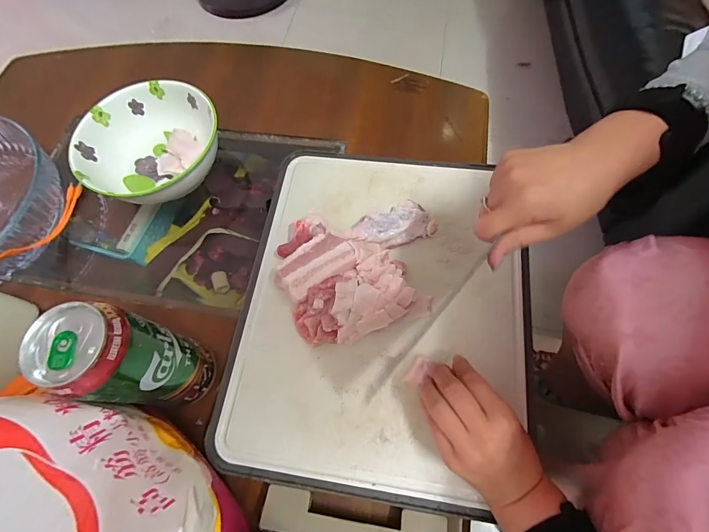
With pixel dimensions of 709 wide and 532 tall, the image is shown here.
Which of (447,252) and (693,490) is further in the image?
(447,252)

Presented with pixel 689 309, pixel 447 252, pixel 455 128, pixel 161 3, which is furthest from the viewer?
pixel 161 3

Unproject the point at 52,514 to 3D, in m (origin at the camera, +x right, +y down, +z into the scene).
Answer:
(-0.149, 0.123, 0.174)

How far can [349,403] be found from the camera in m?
0.339

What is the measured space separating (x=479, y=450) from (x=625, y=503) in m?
0.087

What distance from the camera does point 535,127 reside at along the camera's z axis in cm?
112.3

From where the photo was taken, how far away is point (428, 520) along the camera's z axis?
0.296 meters

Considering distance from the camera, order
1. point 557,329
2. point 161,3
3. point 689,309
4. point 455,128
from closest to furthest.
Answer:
1. point 689,309
2. point 455,128
3. point 557,329
4. point 161,3

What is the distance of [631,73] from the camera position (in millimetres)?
628

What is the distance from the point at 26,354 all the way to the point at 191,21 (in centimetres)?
168.3

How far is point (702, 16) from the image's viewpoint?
2.271 ft

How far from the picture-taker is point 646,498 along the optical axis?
0.182 metres

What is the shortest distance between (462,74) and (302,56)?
4.101ft

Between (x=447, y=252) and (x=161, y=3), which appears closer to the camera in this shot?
(x=447, y=252)

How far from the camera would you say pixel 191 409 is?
35.6 centimetres

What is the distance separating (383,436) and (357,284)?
0.145 m

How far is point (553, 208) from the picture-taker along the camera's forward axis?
0.251 m

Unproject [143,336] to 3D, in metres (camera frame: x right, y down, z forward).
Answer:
(-0.161, 0.054, 0.268)

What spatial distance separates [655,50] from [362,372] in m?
0.785

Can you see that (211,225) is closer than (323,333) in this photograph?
No

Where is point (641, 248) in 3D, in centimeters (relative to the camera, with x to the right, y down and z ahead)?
(20.5, -1.3, 25.2)

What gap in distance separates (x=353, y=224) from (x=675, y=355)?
303 mm

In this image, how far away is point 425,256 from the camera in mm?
395
